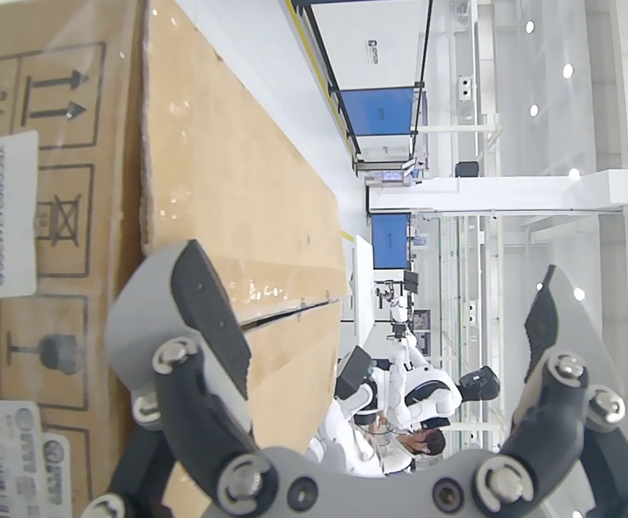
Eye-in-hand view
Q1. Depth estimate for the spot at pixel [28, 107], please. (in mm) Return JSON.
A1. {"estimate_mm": 114}

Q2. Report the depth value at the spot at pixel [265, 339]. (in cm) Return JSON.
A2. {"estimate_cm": 18.7}

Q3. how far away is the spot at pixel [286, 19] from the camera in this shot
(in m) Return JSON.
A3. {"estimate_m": 2.573}

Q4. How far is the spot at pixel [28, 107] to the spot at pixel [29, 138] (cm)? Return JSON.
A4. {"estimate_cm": 1.0}

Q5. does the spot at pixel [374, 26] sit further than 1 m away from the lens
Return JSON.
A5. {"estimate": true}

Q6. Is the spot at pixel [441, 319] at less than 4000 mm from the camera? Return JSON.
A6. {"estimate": false}

